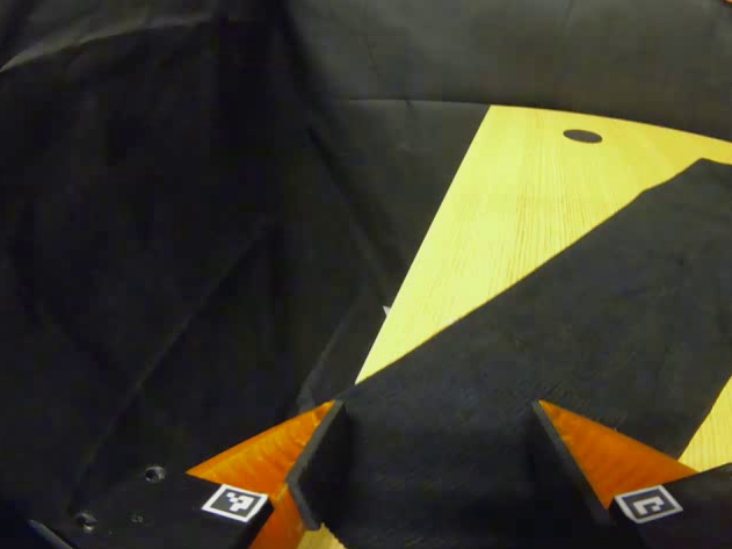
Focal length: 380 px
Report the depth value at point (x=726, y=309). 0.141 m, roughly.
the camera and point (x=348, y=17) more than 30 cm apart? Yes
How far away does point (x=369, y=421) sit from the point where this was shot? 0.147 m, roughly.
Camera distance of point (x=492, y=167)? That's 0.337 m.
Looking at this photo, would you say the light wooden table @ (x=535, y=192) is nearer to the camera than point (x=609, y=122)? Yes
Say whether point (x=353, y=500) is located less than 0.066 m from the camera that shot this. No
